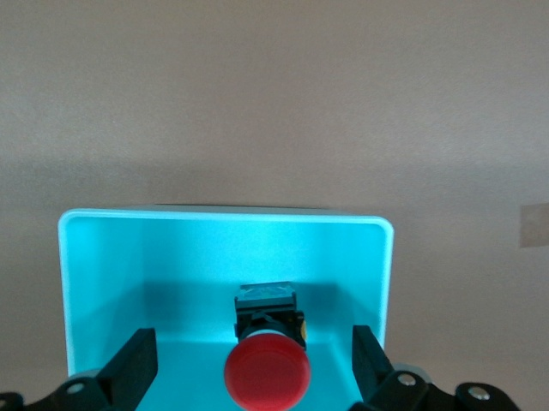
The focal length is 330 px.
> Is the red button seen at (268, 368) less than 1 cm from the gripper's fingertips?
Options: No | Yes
No
